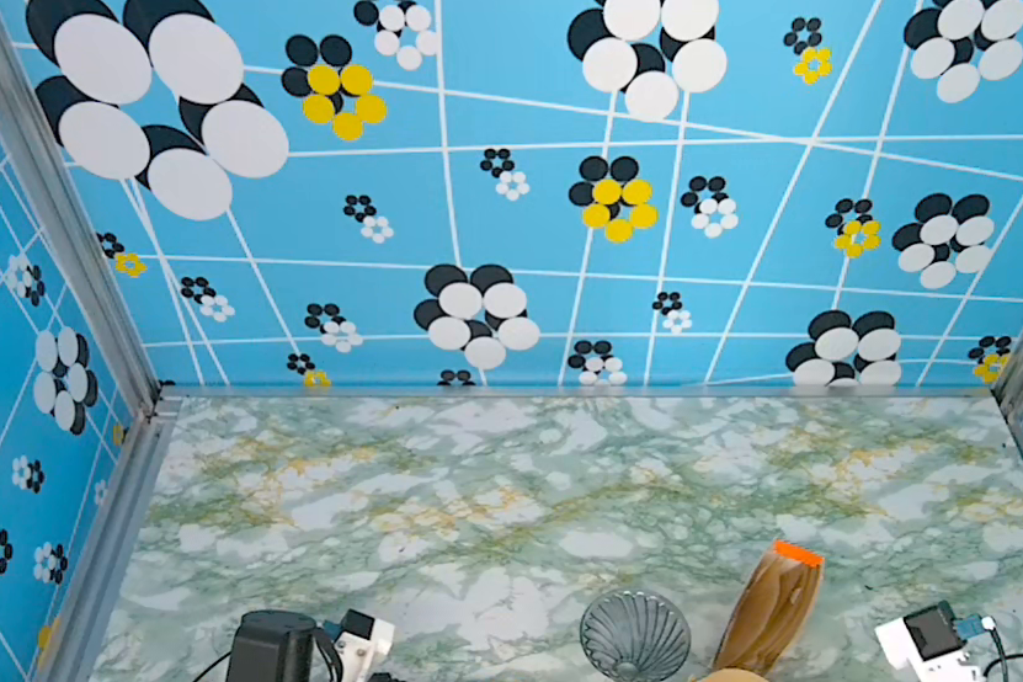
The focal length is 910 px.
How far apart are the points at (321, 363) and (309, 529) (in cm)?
26.7
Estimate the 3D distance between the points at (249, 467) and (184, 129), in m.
0.403
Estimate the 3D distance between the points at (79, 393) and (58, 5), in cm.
44.2
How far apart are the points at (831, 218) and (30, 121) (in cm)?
89.1
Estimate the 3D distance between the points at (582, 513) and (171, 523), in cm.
49.8
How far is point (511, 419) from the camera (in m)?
1.211
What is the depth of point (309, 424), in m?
1.204
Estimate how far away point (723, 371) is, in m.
1.249
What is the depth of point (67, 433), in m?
1.095
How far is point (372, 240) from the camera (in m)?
1.097
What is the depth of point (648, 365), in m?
1.245
